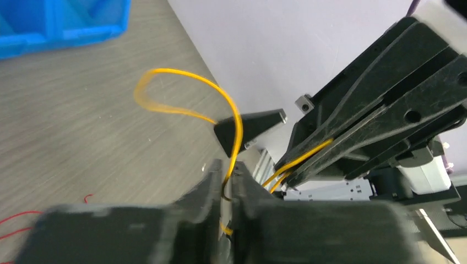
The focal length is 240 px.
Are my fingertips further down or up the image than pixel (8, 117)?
Down
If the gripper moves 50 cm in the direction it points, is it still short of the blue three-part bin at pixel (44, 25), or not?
No
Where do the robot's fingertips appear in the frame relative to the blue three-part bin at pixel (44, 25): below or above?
Below
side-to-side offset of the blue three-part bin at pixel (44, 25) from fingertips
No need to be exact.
27 cm to the left
